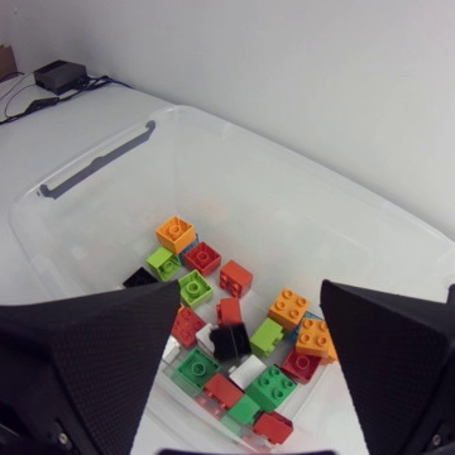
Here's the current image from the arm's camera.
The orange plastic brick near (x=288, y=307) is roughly 0.031 meters across.
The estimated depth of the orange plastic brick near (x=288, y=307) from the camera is 0.268 meters.
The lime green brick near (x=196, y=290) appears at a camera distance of 0.302 meters.
